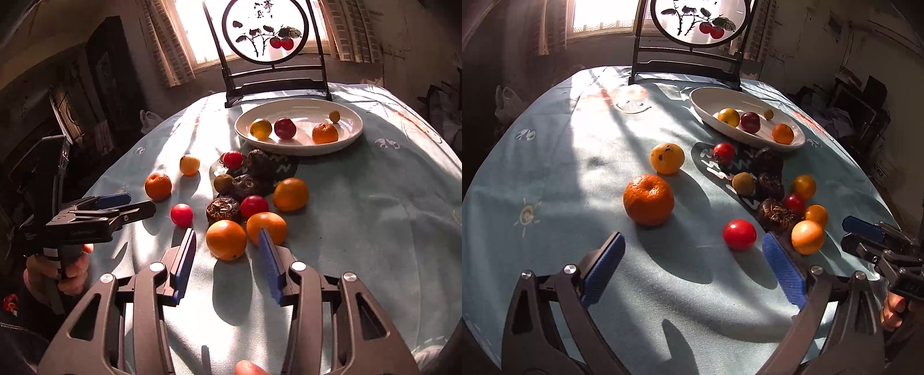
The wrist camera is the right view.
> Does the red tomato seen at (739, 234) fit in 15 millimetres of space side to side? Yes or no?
no
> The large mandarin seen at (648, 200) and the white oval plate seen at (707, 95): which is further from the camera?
the white oval plate
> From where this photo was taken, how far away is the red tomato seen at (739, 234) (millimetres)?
around 147 millimetres
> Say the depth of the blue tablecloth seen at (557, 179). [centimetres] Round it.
around 17 centimetres
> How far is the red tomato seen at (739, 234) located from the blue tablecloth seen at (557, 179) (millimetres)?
around 211 millimetres
